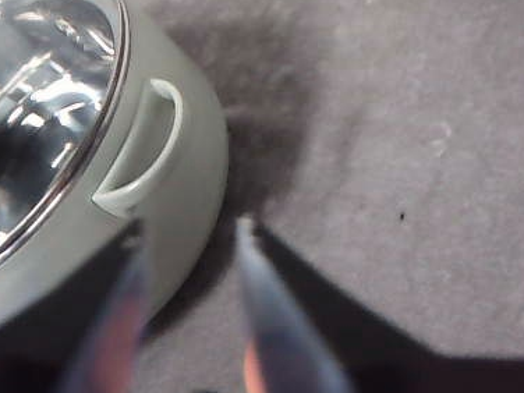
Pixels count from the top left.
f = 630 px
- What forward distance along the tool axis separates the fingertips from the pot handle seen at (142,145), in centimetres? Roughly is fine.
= 18
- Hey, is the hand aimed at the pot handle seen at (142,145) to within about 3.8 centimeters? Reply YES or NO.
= NO.
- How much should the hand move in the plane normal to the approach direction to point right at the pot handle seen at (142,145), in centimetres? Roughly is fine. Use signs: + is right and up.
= (-3, -6)
